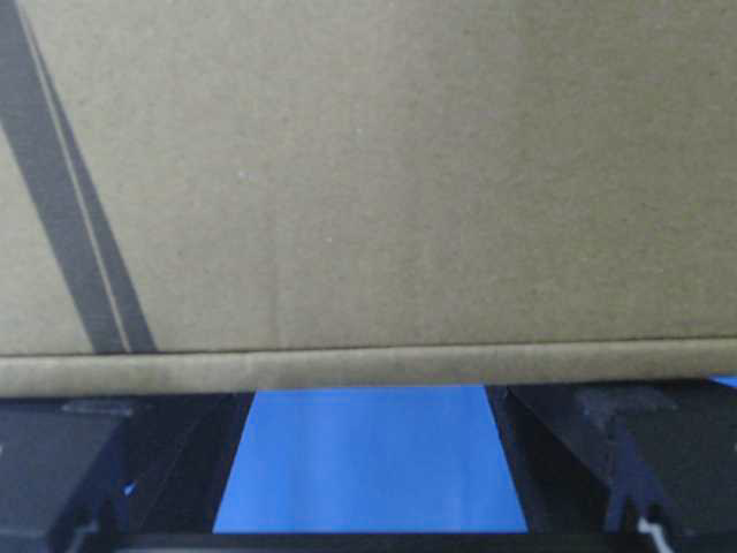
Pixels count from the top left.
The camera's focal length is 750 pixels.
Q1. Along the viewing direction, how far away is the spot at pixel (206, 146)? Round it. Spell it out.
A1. Eight centimetres.

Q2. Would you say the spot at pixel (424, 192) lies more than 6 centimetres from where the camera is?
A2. Yes.

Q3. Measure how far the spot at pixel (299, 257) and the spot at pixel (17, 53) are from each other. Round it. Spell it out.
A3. Four centimetres.

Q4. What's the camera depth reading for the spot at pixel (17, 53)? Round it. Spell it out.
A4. Eight centimetres.

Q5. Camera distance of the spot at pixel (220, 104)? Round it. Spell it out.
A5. Eight centimetres.

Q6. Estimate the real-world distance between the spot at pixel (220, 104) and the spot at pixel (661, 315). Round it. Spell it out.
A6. Six centimetres.

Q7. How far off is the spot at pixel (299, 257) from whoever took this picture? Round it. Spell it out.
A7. Nine centimetres.

